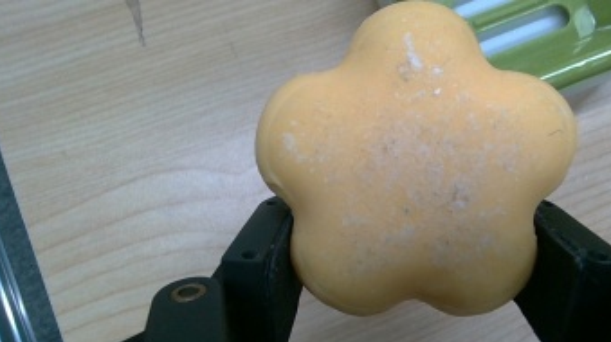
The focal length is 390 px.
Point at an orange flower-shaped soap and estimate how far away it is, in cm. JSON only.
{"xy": [415, 144], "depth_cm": 7.4}
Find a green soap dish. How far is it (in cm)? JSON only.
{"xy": [565, 40], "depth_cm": 14.4}
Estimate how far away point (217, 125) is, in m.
0.16
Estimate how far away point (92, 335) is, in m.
0.16
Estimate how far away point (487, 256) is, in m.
0.08
